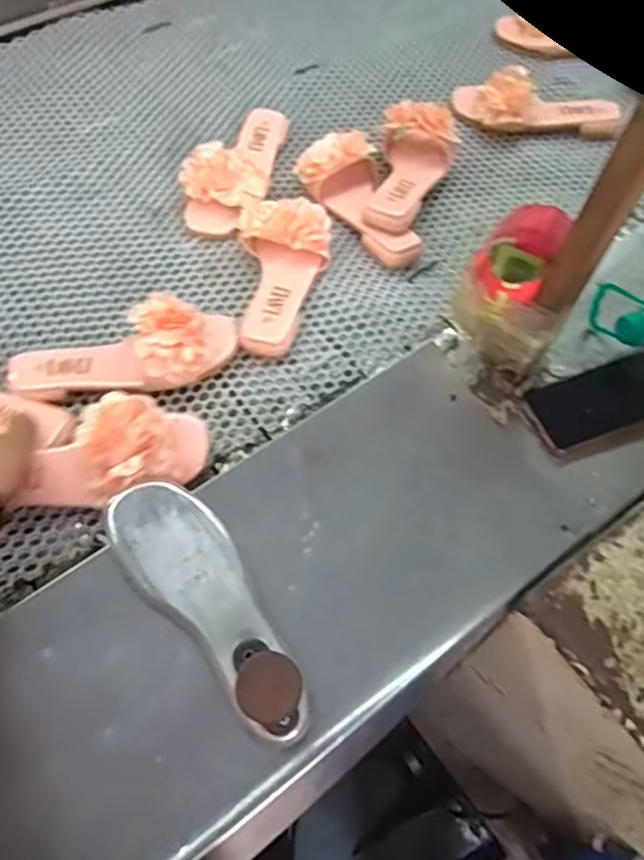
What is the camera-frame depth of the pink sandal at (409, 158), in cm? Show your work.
Edge pixels: (427, 102), (398, 235)
Physical size parallel to the image plane ≈ 17.5 cm
Size in pixels = √((427 - 398)² + (235 - 102)²) = 136 px
Focal length ≈ 650 px
Distance = focal length · physical size / size in pixels = 650 · 17.5 / 136 = 83.6 cm
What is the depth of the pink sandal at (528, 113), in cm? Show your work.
Edge pixels: (451, 96), (620, 107)
Physical size parallel to the image plane ≈ 24.4 cm
Size in pixels = √((620 - 451)² + (107 - 96)²) = 169 px
Distance = focal length · physical size / size in pixels = 650 · 24.4 / 169 = 93.8 cm
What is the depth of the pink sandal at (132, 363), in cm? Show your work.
Edge pixels: (7, 372), (237, 326)
Physical size parallel to the image plane ≈ 24.8 cm
Size in pixels = √((237 - 7)² + (372 - 326)²) = 235 px
Distance = focal length · physical size / size in pixels = 650 · 24.8 / 235 = 68.6 cm
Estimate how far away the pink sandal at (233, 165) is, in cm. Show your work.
Edge pixels: (282, 114), (185, 225)
Physical size parallel to the image plane ≈ 19.2 cm
Size in pixels = √((282 - 185)² + (225 - 114)²) = 147 px
Distance = focal length · physical size / size in pixels = 650 · 19.2 / 147 = 84.9 cm
